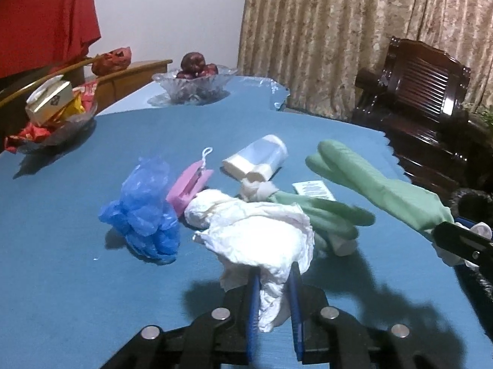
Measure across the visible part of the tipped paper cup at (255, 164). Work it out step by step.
True size ~ 8.9 cm
Edge pixels: (233, 178), (285, 146)
Size in the image = sqrt((285 - 233)**2 + (178 - 146)**2) = 61 px
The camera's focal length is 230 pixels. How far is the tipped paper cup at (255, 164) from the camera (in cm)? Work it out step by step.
Distance from the camera = focal length * true size / size in the image = 230 * 8.9 / 61 = 33.6 cm
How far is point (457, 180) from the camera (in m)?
1.034
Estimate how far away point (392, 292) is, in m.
0.212
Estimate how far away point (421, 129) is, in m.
1.280
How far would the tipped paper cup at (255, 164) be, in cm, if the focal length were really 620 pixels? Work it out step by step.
Distance from the camera = focal length * true size / size in the image = 620 * 8.9 / 61 = 90.5 cm
